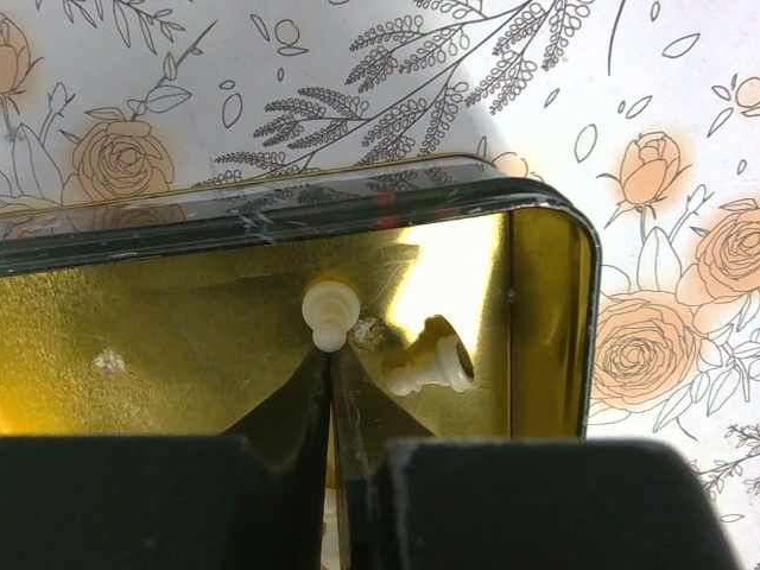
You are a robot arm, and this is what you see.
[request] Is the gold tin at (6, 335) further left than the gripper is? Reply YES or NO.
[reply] YES
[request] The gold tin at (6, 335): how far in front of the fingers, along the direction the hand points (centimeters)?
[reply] 0.5
